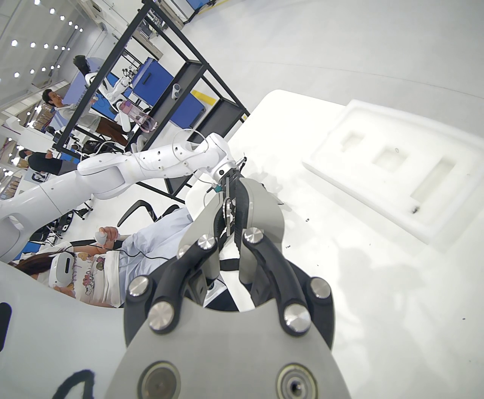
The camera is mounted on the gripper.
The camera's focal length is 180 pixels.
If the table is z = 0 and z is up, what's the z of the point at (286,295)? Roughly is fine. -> 15 in
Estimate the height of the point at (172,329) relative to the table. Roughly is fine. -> 16 in
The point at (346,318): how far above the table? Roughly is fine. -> 0 in
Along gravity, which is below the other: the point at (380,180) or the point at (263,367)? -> the point at (380,180)
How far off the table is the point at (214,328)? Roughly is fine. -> 16 in
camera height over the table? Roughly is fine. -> 18 in
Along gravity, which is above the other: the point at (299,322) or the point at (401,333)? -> the point at (299,322)
